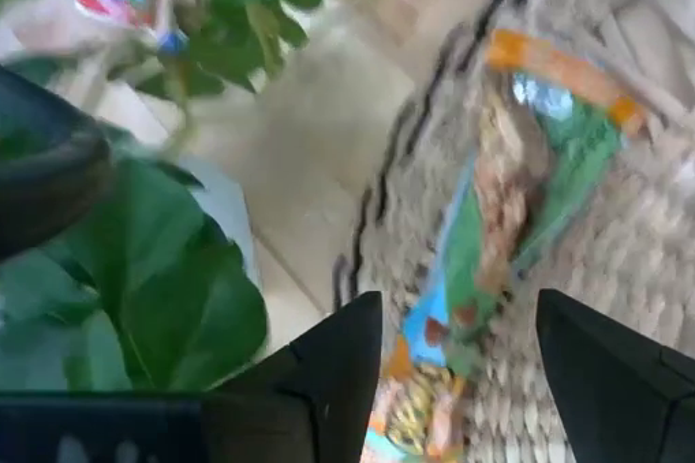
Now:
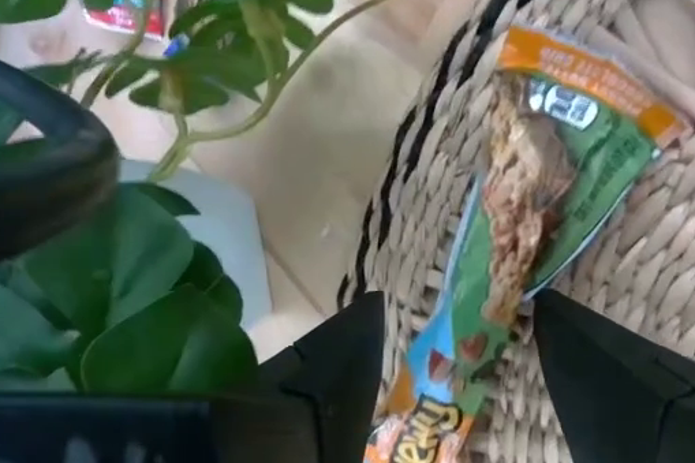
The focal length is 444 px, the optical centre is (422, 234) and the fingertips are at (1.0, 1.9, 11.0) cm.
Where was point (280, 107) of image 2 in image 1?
[271, 100]
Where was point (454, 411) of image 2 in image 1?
[447, 374]
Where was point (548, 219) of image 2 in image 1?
[530, 197]
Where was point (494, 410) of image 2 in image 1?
[481, 378]
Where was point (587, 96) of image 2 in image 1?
[563, 89]
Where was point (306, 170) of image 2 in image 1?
[296, 158]
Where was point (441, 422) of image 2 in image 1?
[436, 383]
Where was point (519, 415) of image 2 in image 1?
[503, 382]
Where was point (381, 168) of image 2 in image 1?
[380, 154]
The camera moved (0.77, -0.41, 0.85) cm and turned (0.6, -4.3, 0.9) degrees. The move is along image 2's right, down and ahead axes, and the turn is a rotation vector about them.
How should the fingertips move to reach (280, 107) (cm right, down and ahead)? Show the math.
Same point in image 1: (271, 100)
Lens distortion: small
With the camera's turn undone = (271, 100) rotated by (-0.6, 4.3, -0.9) degrees = (306, 110)
Shift in x = 306 - 280 = 26 px
Pixels from centre = 306 - 422 = -116 px
Depth = (focal length * move right - pixels from centre * move ahead) / shift = (444 * 0.77 - (-116) * 0.85) / 26 = (341.88 - (-98.6)) / 26 = 440.48 / 26 = 16.9 cm
Right of the camera = (x - centre x) * depth / focal length = (280 - 422) * 16.9 / 444 = -5.4 cm
Down from the camera = (y - centre y) * depth / focal length = (107 - 234) * 16.9 / 444 = -4.8 cm
From the fingertips = (right, down, depth) - fingertips = (-5.4, -4.8, 16.9) - (1.0, 1.9, 11.0) = (-6.4, -6.7, 5.9) cm
Between the fingers? no
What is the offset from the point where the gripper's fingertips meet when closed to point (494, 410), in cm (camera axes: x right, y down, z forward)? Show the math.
Same point in image 1: (481, 378)
Lens distortion: small
With the camera's turn undone = (481, 378) rotated by (-0.6, 4.3, -0.9) degrees = (518, 384)
Shift in y = 384 - 410 = -26 px
Pixels from centre = 384 - 234 = 150 px
Depth = (focal length * move down - pixels from centre * move ahead) / shift = (444 * (-0.41) - 150 * 0.85) / (-26) = (-182.04 - 127.5) / (-26) = -309.54 / (-26) = 11.9 cm
Right of the camera = (x - centre x) * depth / focal length = (494 - 422) * 11.9 / 444 = 1.9 cm
Down from the camera = (y - centre y) * depth / focal length = (410 - 234) * 11.9 / 444 = 4.7 cm
From the fingertips = (right, down, depth) - fingertips = (1.9, 4.7, 11.9) - (1.0, 1.9, 11.0) = (0.9, 2.8, 0.9) cm
Between the fingers? no
